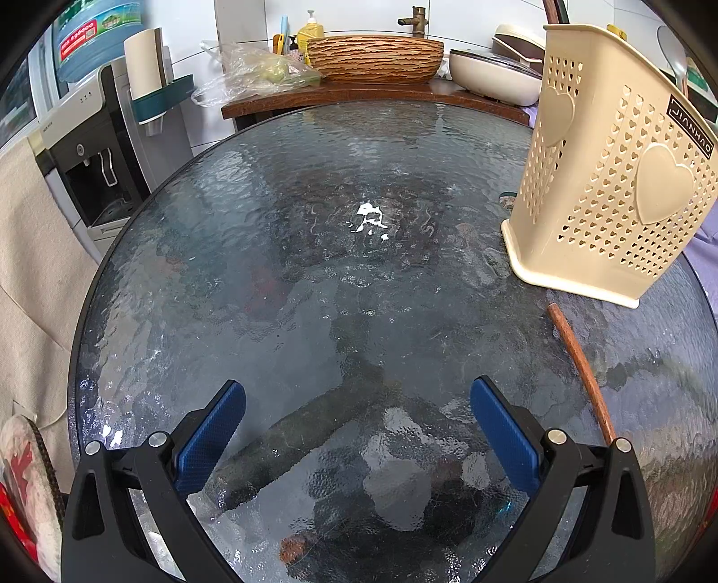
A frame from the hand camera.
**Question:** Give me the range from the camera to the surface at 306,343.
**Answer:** ~13.2 cm

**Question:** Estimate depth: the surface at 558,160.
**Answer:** ~9.8 cm

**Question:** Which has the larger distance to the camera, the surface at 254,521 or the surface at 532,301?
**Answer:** The surface at 532,301

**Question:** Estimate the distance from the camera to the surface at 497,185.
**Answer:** ~22.6 cm

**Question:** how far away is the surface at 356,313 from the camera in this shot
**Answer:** ~14.3 cm

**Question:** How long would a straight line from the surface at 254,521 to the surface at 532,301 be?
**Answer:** ~18.7 cm

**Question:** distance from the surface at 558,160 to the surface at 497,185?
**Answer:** ~13.9 cm

